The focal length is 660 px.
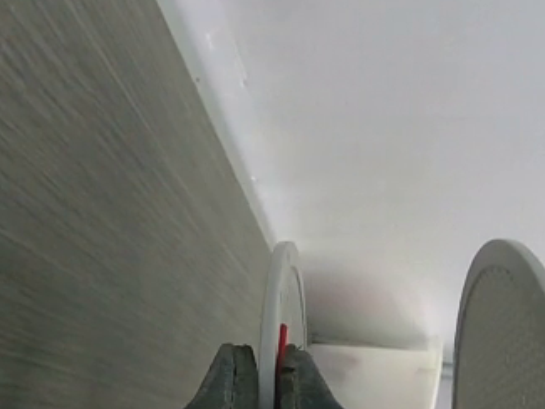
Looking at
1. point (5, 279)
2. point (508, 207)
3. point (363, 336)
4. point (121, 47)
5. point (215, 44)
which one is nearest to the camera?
point (5, 279)

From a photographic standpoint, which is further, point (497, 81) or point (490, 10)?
point (497, 81)

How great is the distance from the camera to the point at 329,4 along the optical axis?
1.001 ft

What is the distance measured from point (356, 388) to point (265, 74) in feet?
1.212

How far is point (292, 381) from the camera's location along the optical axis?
0.371 ft

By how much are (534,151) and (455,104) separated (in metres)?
0.065

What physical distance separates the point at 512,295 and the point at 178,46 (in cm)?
18.4

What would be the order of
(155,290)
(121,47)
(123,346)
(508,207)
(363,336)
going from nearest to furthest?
(121,47) → (123,346) → (155,290) → (508,207) → (363,336)

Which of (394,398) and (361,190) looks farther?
(394,398)

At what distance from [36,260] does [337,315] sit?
26.33 inches

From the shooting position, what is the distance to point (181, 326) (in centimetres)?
32.6

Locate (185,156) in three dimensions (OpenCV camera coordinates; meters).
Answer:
(-0.040, -0.021, 0.308)

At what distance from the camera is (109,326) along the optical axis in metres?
0.246

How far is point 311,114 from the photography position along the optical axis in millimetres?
395

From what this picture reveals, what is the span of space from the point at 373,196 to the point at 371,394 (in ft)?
0.756

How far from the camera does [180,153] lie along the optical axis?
0.986 ft

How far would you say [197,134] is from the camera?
0.320 metres

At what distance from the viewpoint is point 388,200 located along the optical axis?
19.20 inches

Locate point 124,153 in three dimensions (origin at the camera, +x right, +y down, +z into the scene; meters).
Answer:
(-0.054, -0.018, 0.247)

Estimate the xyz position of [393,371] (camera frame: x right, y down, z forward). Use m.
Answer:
(0.118, 0.163, 0.630)

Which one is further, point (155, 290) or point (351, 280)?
point (351, 280)

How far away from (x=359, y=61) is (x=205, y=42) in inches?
3.07

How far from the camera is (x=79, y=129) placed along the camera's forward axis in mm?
213
